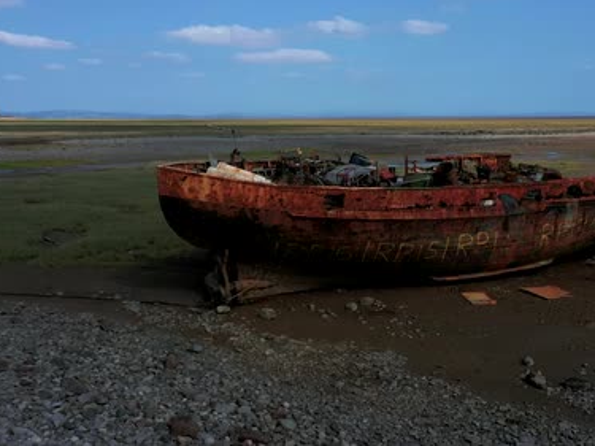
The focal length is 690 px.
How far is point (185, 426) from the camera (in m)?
4.797
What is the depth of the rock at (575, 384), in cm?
619.9
